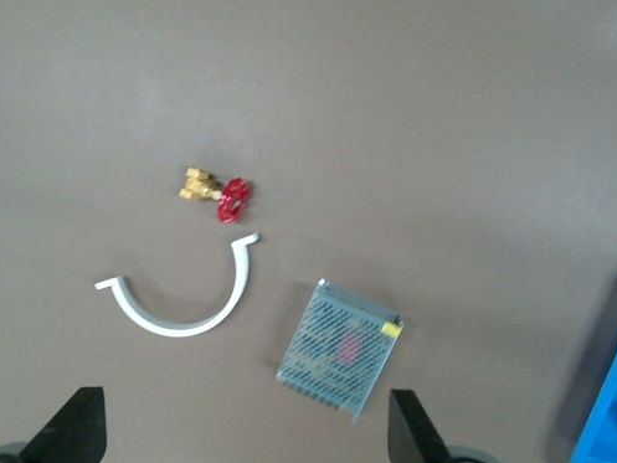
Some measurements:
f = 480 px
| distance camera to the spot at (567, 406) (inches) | 22.1 |
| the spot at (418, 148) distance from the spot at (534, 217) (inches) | 5.7 |
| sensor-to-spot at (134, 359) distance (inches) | 22.9 |
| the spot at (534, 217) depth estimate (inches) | 21.1 |
